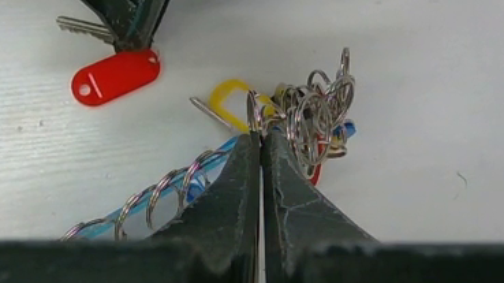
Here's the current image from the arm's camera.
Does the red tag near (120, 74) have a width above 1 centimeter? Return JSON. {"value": true}
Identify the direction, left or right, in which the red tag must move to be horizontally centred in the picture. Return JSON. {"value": "right"}
